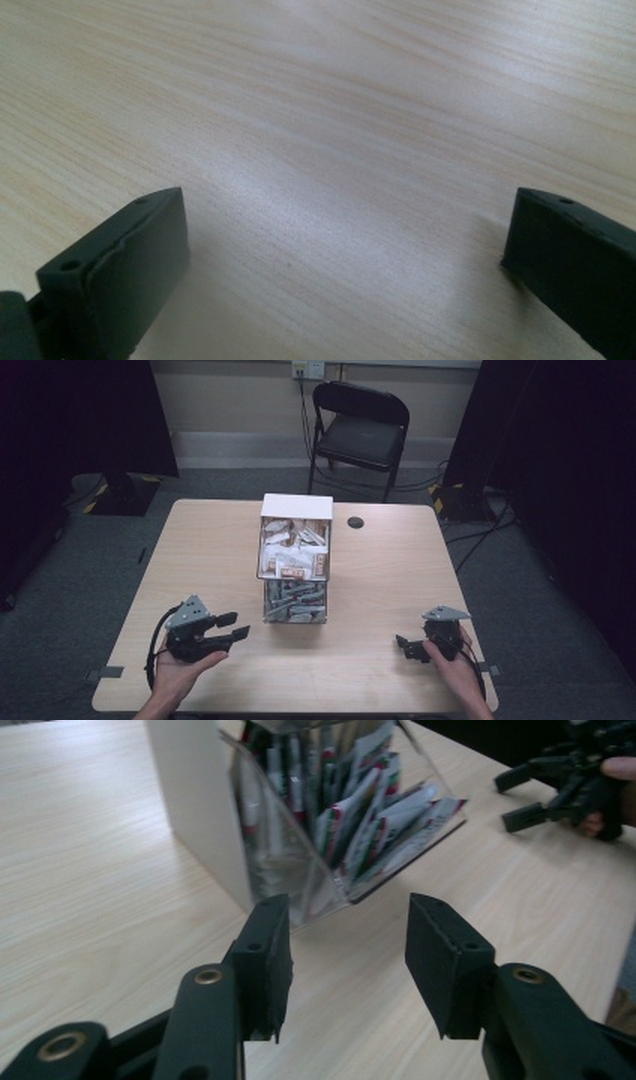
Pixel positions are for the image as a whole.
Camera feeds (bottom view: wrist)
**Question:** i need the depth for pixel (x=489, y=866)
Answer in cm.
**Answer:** Roughly 32.4 cm.

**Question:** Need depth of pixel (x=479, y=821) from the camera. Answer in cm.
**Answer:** It's 38.1 cm away.

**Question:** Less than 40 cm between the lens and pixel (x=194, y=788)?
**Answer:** yes

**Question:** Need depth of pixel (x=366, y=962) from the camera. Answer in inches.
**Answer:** 9.1 in, roughly.

